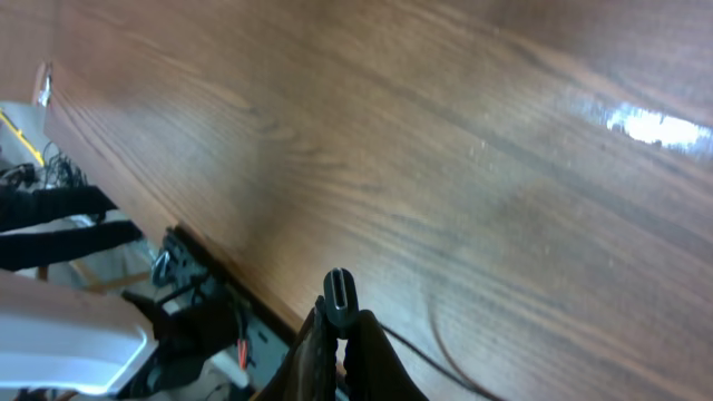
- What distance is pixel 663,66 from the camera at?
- That's 239 mm.
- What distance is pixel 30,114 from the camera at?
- That's 2794 mm.
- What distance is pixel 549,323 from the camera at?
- That's 289 mm.
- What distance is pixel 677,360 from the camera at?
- That's 252 mm.
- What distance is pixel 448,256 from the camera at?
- That's 323 mm.
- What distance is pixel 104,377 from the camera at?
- That's 270 mm.
